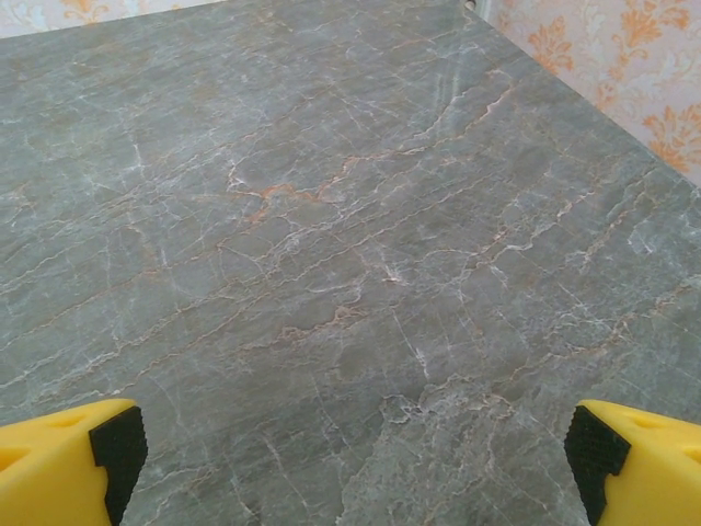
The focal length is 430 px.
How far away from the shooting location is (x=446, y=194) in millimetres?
219

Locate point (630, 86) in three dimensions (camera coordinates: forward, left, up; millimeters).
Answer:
(305, -198, 125)

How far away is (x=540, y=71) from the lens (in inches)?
11.46

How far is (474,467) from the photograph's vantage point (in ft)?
0.460

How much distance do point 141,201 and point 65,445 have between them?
0.176 meters

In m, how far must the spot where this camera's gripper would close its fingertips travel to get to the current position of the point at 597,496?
0.050

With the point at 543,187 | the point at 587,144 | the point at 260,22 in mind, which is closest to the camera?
the point at 543,187

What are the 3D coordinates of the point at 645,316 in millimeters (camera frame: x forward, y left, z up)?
(173, -119, -23)

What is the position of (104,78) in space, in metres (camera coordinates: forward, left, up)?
(0.302, 0.178, 0.129)

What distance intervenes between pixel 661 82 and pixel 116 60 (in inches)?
15.20

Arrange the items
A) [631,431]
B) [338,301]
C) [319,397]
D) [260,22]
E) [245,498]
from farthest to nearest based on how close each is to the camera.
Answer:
[260,22], [338,301], [319,397], [245,498], [631,431]

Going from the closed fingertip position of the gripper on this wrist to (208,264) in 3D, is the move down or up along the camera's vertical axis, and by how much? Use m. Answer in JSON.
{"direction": "up", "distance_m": 0.033}

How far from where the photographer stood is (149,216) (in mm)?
216

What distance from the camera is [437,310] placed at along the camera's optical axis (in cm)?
17.7

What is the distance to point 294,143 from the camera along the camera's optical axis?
25.0 centimetres

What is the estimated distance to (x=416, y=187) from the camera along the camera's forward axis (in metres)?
0.223

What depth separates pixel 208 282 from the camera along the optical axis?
19.0 cm

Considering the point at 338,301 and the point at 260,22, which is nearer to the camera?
the point at 338,301

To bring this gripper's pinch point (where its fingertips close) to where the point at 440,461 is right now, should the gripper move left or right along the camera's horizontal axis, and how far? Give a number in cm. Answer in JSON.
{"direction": "right", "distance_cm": 2.8}

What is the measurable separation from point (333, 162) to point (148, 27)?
239 mm

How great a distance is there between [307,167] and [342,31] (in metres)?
0.166

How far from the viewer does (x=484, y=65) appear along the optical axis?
0.299m

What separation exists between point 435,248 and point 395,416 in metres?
0.080

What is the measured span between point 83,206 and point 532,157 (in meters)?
0.242

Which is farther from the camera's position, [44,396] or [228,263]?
[228,263]

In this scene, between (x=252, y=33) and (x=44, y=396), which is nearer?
(x=44, y=396)

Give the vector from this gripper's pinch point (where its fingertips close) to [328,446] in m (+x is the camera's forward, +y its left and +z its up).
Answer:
(0.052, 0.010, -0.029)
